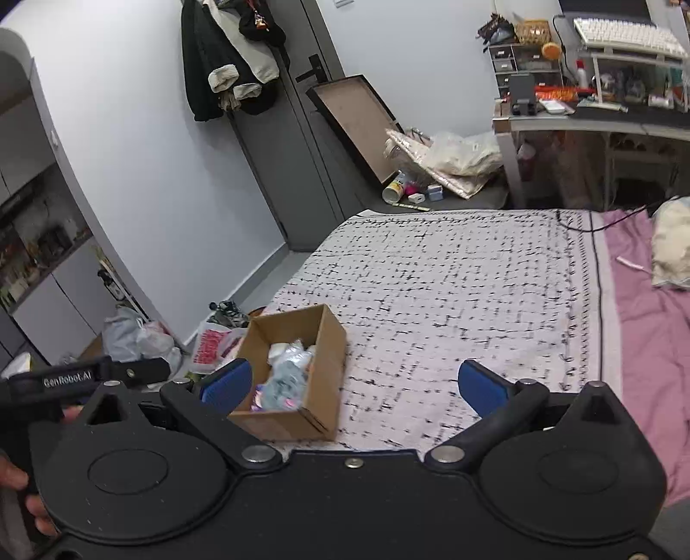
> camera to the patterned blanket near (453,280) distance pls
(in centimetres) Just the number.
58.1
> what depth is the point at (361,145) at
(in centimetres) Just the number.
97.9
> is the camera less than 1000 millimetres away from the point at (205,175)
No
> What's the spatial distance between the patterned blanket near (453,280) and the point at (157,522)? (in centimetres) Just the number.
59.2
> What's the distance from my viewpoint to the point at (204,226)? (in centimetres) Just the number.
149.9
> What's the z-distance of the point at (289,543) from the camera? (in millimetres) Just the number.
35
